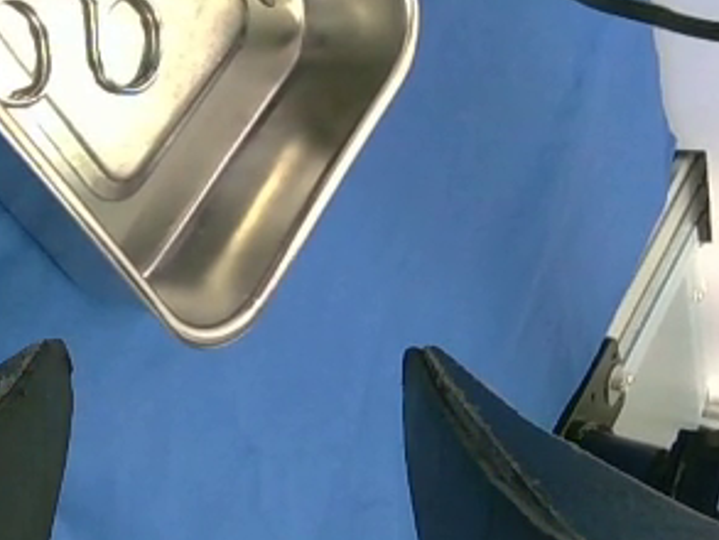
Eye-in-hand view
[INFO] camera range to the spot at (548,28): 54 cm
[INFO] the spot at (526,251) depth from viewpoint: 55 cm
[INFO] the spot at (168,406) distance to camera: 33 cm
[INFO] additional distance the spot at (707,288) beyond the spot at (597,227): 25 cm
